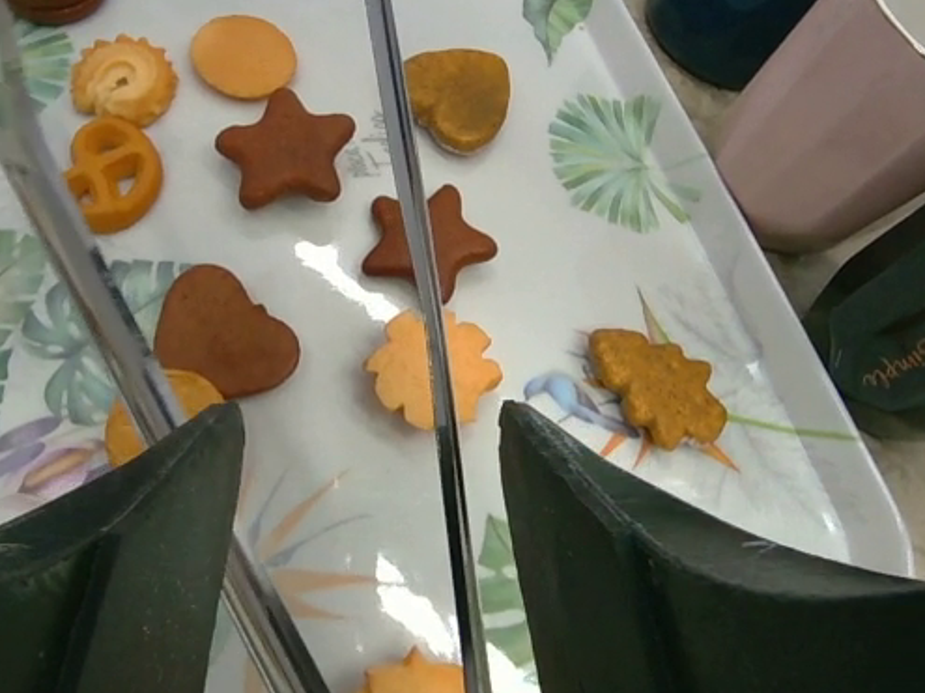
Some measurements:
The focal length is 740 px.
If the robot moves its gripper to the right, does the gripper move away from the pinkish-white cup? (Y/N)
N
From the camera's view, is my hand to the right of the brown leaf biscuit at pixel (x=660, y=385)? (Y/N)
N
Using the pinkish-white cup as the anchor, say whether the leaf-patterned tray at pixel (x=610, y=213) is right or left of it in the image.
Left
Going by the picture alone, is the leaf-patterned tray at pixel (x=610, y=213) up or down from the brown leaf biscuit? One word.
Up
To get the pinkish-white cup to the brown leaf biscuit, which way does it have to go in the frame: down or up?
Down
